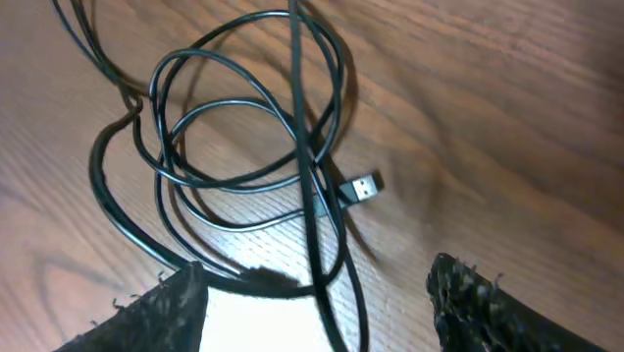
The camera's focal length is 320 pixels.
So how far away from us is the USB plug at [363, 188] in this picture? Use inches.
7.6
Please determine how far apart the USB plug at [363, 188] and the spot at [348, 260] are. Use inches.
1.8
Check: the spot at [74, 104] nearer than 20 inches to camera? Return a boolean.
True
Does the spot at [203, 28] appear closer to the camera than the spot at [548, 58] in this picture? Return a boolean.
False
